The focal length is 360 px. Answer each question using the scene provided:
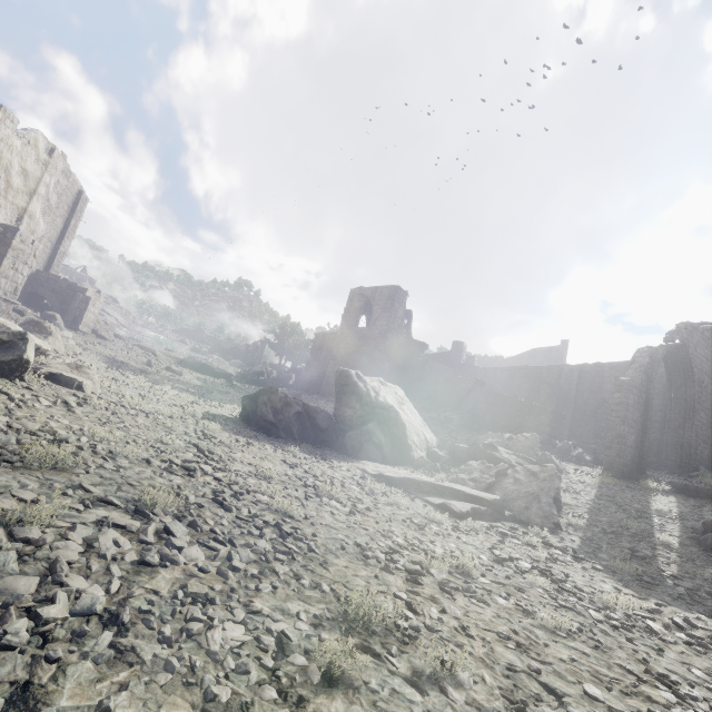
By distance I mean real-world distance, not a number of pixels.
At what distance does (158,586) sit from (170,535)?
787 mm

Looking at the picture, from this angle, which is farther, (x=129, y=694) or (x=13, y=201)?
(x=13, y=201)

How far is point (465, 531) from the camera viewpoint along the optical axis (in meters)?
6.86

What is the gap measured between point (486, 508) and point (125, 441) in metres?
7.72

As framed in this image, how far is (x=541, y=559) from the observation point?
20.3 ft

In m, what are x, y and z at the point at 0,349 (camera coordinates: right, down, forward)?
(-6.02, -0.10, 6.03)

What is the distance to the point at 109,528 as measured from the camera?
2674mm

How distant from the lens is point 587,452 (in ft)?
53.9

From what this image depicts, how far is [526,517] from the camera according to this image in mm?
8836

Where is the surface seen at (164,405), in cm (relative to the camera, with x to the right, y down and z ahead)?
(-594, 153, 1102)

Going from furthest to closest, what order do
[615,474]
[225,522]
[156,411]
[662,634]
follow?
[615,474] > [156,411] > [662,634] > [225,522]

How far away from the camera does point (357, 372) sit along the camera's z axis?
14.8 m

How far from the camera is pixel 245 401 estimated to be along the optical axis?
14.1 meters

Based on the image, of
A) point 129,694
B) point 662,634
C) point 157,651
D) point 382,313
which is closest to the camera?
point 129,694

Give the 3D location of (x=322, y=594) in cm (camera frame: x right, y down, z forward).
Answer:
(-28, 195, 290)

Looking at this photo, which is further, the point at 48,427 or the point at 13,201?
the point at 13,201

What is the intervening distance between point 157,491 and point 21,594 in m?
1.98

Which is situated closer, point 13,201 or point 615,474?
point 615,474

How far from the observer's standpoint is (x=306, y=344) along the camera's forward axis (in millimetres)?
73125

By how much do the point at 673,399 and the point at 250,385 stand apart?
33.8m

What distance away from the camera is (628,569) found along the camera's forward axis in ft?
21.5

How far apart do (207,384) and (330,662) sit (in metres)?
27.6

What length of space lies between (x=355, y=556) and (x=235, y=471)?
297 cm
